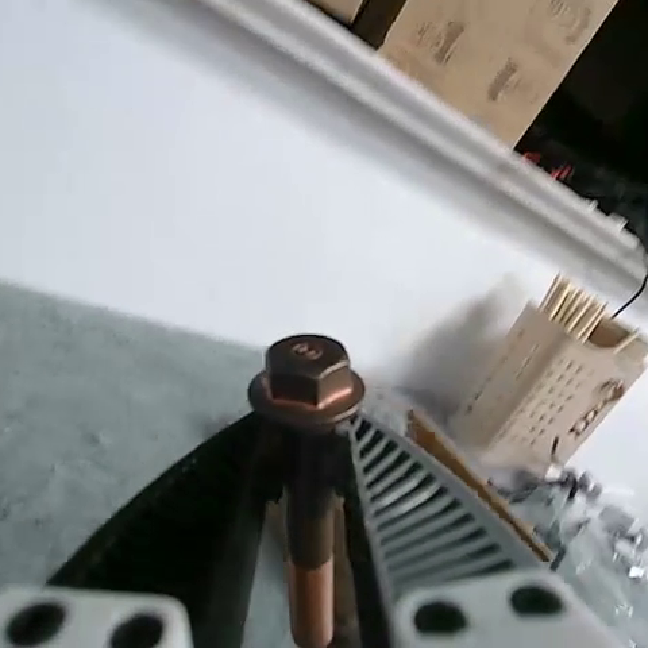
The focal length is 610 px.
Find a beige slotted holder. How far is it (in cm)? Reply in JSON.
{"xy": [550, 388], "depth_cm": 62.1}
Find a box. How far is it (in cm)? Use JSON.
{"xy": [493, 57], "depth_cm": 55.4}
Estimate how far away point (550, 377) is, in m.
0.613
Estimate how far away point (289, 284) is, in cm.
54.7
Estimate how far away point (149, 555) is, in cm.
8.8
